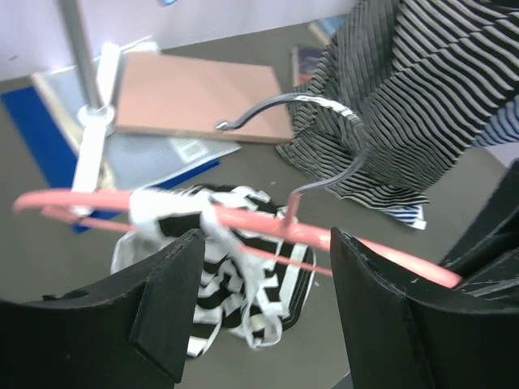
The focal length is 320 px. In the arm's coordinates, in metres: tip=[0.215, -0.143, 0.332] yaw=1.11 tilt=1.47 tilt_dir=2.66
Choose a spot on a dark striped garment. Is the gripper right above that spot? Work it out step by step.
Dark striped garment: pixel (426, 69)
Going straight down, the gripper lands at: (221, 345)
Gap right in the image ≈ 0.191 m
Gap up in the image ≈ 0.251 m
Image right, in the arm's axes = (cos(yaw), sin(yaw)) = (cos(1.11), sin(1.11)) = (0.445, 0.896)
Image up, in the arm's axes = (-sin(yaw), cos(yaw)) = (-0.896, 0.445)
Move = gap right * image right + gap up * image up = 0.191 * (0.445, 0.896) + 0.251 * (-0.896, 0.445) = (-0.140, 0.283) m
Goal = tip + move = (0.215, -0.143) + (-0.140, 0.283) = (0.075, 0.140) m
Length of the move = sqrt((-0.140)^2 + 0.283^2) = 0.316 m
Lined up (within 0.02 m)? 0.316 >= 0.02, so no
